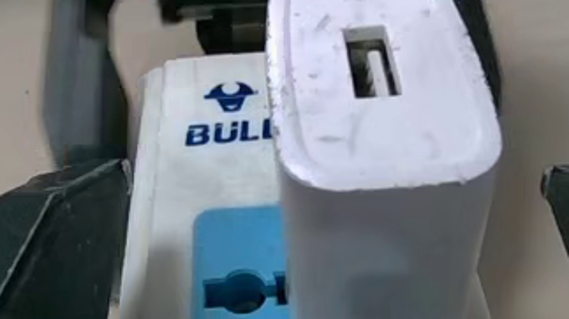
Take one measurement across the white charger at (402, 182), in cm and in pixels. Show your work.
True span ≈ 2.3 cm
Edge pixels: (281, 195), (494, 173)
Span in pixels = √((494 - 281)² + (195 - 173)²) = 214 px
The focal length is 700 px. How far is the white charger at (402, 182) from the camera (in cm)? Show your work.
Depth = focal length × true span / span in pixels = 700 × 2.3 / 214 = 7.5 cm
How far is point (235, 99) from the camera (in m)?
0.141
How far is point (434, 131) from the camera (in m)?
0.076
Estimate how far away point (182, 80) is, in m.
0.146
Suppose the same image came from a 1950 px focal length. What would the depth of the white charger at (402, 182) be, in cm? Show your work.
Depth = focal length × true span / span in pixels = 1950 × 2.3 / 214 = 21.0 cm
